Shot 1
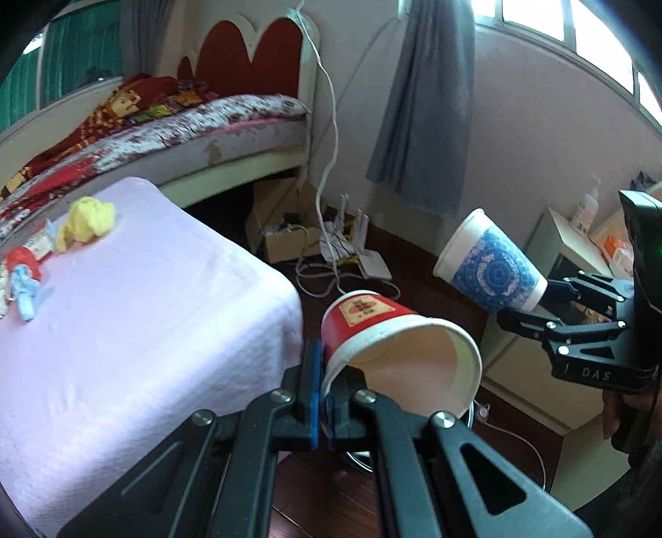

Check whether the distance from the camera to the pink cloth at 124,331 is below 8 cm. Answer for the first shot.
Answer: No.
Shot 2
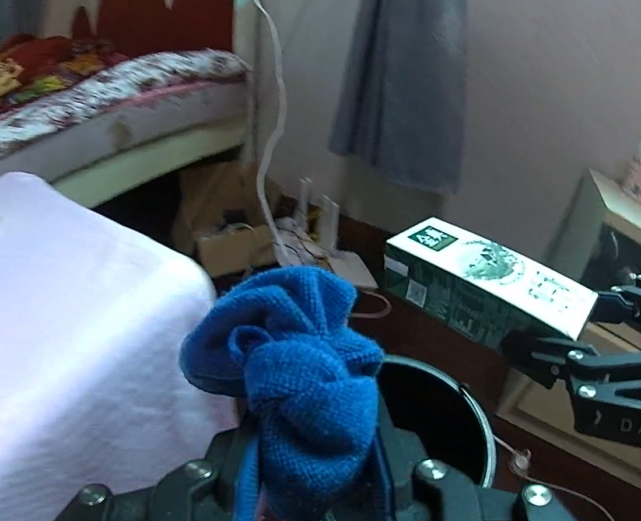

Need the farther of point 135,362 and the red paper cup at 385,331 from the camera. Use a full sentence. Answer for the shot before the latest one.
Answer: Given point 135,362 and the red paper cup at 385,331, the farther one from the lens is point 135,362.
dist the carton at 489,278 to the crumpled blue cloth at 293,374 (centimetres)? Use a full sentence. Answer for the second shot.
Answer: As the crow flies, the carton at 489,278 to the crumpled blue cloth at 293,374 is 14.4 cm.
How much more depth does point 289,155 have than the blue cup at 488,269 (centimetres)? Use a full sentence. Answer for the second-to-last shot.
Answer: Relative to the camera, point 289,155 is deeper than the blue cup at 488,269 by 76.7 cm.
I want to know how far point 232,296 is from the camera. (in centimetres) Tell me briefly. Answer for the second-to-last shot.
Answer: The distance from the camera to point 232,296 is 19.4 cm.
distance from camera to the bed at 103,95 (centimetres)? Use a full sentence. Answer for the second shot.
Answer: The range from the camera to the bed at 103,95 is 62.7 cm.
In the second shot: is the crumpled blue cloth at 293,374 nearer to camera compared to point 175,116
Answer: Yes.
